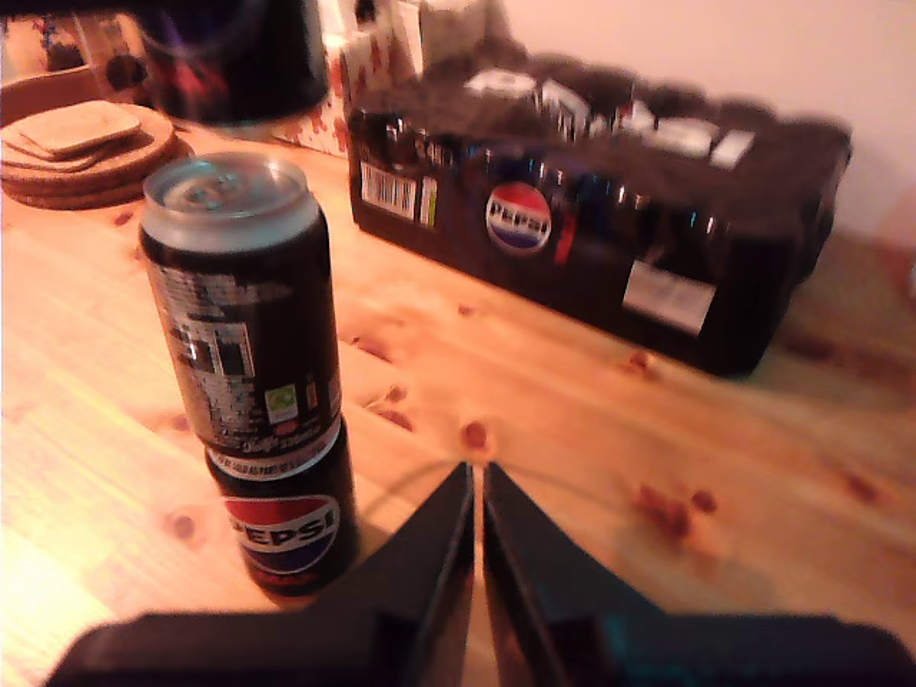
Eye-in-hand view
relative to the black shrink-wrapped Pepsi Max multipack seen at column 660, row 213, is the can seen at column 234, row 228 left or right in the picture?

left

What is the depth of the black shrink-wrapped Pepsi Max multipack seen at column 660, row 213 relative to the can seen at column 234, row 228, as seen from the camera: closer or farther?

farther

